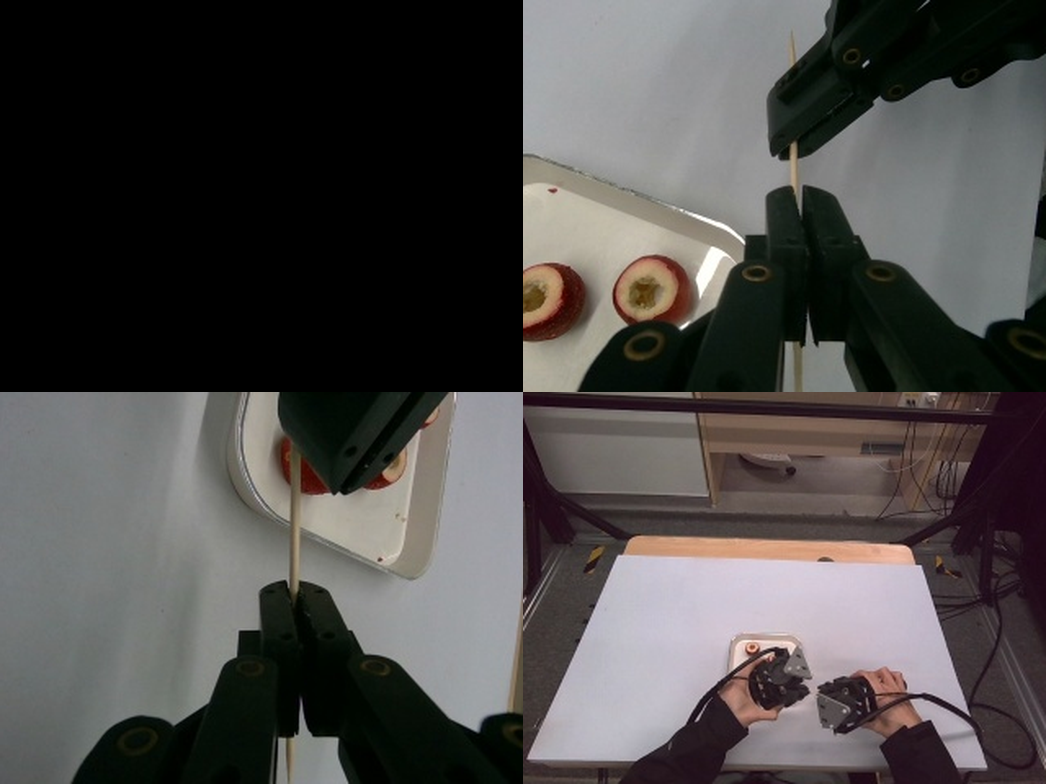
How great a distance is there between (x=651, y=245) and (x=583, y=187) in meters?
0.044

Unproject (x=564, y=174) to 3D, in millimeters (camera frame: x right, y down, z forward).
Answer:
(-104, -10, 161)

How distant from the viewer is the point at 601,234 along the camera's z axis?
165 millimetres

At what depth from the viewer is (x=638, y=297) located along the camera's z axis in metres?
0.139

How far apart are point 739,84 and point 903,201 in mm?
109

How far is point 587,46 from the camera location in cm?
20.6

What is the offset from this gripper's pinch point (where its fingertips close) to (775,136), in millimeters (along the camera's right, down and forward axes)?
(-6, -29, 17)

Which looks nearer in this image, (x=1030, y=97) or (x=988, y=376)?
(x=988, y=376)

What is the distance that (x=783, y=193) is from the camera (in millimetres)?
102

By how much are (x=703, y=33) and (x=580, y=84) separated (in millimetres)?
78

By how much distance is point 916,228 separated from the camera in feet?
0.572

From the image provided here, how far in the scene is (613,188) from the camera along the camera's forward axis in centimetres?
15.6

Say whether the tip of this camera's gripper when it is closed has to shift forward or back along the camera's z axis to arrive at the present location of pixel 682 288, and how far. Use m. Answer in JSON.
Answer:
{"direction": "forward", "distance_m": 0.028}

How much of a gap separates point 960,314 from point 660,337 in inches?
5.75

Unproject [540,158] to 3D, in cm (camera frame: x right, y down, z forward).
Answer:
(-11.5, -1.7, 15.8)

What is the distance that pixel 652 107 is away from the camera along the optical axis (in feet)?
0.633

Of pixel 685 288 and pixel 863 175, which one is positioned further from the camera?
pixel 863 175

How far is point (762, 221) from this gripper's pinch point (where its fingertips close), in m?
0.061

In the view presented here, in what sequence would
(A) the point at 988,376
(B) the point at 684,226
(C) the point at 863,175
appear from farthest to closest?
(C) the point at 863,175 > (B) the point at 684,226 > (A) the point at 988,376

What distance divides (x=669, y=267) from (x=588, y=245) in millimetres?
50

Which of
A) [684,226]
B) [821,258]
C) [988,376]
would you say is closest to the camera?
[988,376]

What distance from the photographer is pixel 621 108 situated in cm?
19.2

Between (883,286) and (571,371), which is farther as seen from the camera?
(571,371)

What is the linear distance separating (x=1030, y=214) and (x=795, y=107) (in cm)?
13.3

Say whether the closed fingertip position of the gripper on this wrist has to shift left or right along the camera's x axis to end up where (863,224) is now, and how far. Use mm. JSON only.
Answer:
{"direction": "right", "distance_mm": 36}

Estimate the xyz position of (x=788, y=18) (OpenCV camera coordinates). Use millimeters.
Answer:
(2, -109, 217)

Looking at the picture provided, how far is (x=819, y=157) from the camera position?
0.186m
